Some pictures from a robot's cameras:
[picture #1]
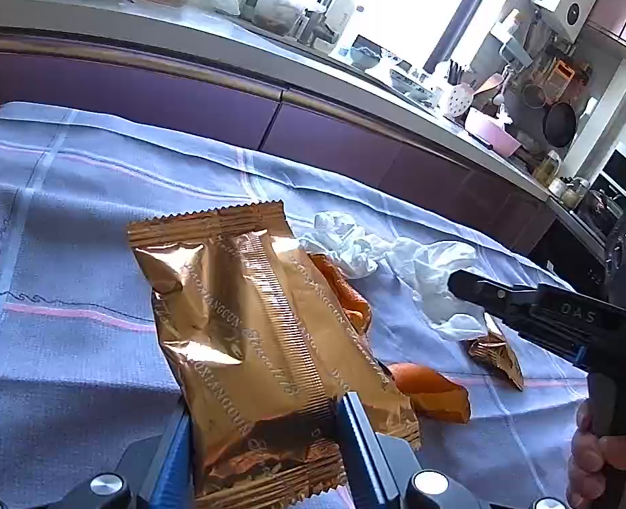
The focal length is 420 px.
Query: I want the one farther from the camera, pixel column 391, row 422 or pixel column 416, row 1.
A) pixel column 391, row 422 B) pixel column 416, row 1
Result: B) pixel column 416, row 1
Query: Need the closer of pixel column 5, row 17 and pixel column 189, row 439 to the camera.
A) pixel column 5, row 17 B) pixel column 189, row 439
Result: B) pixel column 189, row 439
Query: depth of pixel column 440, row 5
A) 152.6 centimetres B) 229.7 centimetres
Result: A) 152.6 centimetres
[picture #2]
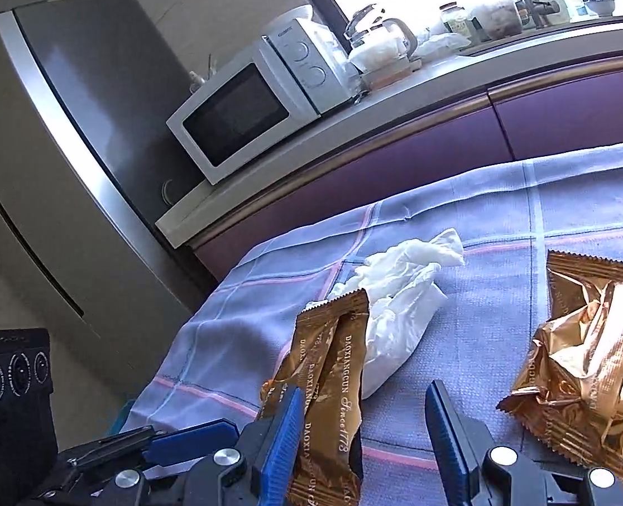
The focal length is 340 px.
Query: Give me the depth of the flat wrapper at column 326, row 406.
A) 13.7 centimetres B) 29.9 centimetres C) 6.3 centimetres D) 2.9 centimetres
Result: A) 13.7 centimetres
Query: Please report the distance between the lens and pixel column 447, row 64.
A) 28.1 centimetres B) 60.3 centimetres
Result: B) 60.3 centimetres
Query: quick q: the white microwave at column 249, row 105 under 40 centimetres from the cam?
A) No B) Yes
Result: A) No
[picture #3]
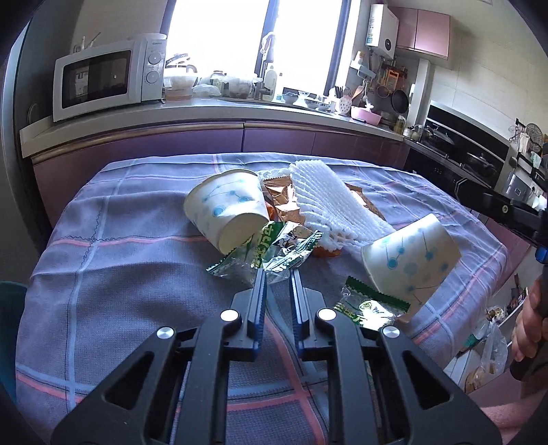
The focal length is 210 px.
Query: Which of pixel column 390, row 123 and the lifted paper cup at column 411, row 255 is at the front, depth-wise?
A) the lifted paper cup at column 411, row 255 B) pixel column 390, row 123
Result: A) the lifted paper cup at column 411, row 255
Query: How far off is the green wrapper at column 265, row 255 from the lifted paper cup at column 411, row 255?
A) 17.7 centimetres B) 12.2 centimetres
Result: B) 12.2 centimetres
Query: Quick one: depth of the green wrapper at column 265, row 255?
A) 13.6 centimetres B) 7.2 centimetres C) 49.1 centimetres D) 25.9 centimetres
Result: A) 13.6 centimetres
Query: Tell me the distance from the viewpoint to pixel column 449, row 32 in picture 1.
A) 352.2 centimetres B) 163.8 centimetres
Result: B) 163.8 centimetres
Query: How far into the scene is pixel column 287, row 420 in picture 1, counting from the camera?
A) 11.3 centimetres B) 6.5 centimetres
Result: A) 11.3 centimetres
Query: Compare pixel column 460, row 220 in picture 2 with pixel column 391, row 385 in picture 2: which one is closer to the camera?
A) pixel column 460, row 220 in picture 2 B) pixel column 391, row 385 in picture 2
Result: B) pixel column 391, row 385 in picture 2
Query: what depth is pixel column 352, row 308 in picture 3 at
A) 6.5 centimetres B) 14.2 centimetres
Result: B) 14.2 centimetres
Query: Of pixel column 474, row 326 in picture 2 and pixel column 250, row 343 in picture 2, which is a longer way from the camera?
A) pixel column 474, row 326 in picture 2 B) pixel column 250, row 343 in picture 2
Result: B) pixel column 250, row 343 in picture 2
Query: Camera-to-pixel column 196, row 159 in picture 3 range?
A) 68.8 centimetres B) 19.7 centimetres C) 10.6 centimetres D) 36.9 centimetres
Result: D) 36.9 centimetres
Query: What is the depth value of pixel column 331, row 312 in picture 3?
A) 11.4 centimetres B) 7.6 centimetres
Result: B) 7.6 centimetres
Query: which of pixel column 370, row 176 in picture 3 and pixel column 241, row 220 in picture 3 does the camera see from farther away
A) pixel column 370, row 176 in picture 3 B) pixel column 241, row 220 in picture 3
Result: A) pixel column 370, row 176 in picture 3
